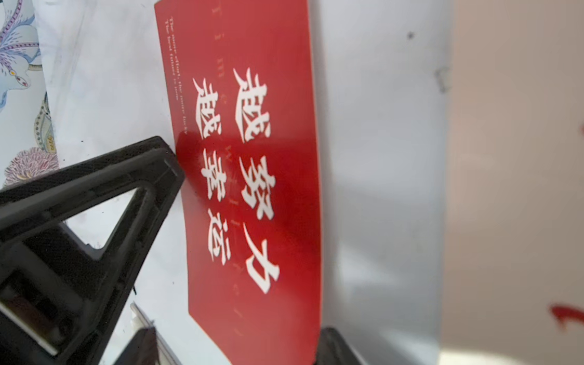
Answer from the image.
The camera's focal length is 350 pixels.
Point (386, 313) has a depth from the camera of 93 millimetres.
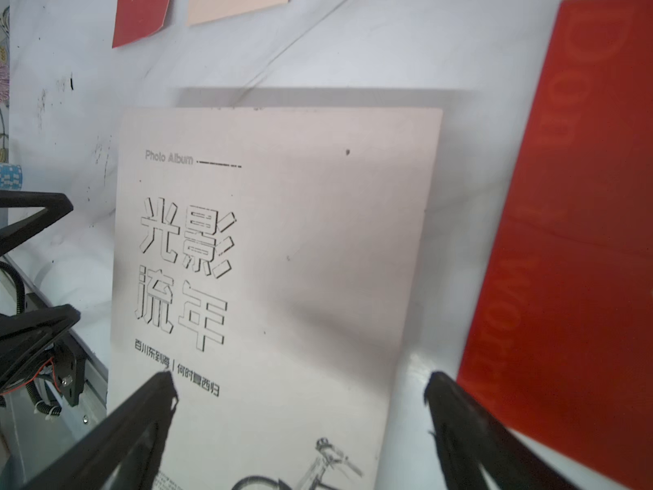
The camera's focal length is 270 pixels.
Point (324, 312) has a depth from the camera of 113 millimetres.
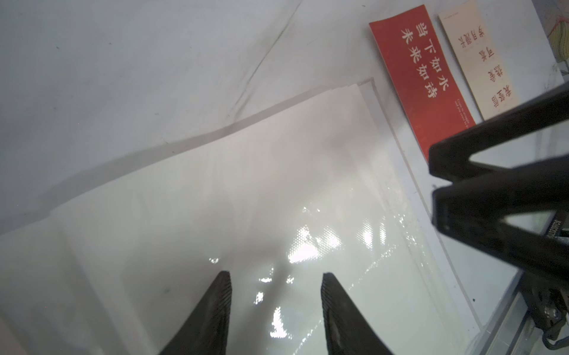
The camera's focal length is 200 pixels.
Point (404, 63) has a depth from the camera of 197 millimetres.
